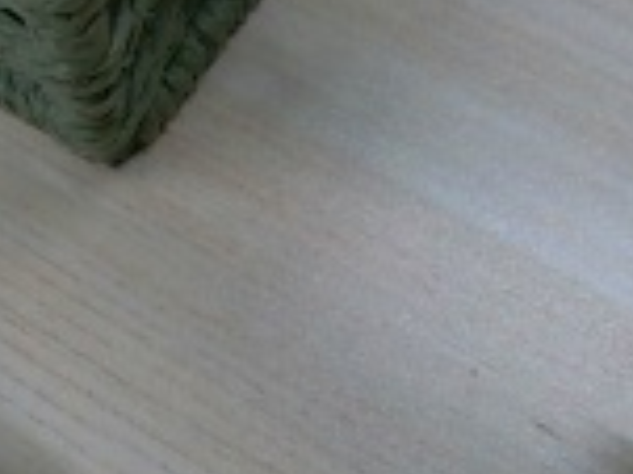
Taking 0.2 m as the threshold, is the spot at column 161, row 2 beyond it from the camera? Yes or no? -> no
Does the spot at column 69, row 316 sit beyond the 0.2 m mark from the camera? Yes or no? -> no
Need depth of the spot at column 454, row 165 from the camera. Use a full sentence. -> The camera is separated from the spot at column 454, row 165 by 0.125 m.
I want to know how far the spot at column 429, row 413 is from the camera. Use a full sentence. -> The spot at column 429, row 413 is at a depth of 0.112 m.
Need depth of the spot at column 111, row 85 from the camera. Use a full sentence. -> The camera sees the spot at column 111, row 85 at a depth of 0.105 m.
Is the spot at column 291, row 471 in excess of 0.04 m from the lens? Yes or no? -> yes
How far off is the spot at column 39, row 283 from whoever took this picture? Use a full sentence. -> Measured from the camera, the spot at column 39, row 283 is 0.117 m away.
